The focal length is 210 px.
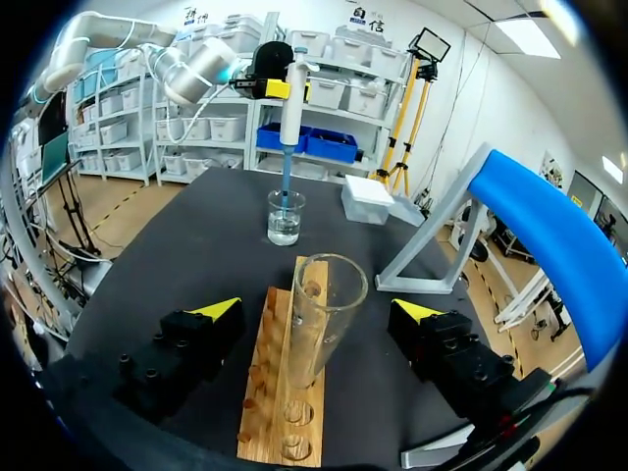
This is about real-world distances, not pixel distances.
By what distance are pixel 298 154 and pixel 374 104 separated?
0.750m

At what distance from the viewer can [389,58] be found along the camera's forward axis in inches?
45.61

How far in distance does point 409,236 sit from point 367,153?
189.3 cm

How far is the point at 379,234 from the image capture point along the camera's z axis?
46.0 centimetres

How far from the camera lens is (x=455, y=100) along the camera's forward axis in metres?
1.610

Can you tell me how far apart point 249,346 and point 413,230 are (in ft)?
1.516

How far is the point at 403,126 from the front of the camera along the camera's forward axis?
6.265ft

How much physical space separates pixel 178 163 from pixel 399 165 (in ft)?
7.396

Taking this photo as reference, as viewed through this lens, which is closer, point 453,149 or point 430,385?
point 430,385

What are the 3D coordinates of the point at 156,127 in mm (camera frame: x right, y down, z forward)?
(-1683, -1060, 1461)

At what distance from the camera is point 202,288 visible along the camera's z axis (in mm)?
259

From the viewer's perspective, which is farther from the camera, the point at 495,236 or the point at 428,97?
the point at 495,236

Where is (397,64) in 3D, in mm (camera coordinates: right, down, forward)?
(638, -1320, 1175)

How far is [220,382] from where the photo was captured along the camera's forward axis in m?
0.163

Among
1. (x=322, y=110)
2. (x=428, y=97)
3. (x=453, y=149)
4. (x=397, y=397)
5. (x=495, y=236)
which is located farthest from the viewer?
(x=495, y=236)

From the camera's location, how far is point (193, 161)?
1670 mm

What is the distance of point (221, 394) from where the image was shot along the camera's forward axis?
0.494ft

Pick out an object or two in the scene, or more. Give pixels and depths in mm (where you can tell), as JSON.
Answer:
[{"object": "clear test tube", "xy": [327, 305]}, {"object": "white box", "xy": [370, 206], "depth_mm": 462}]
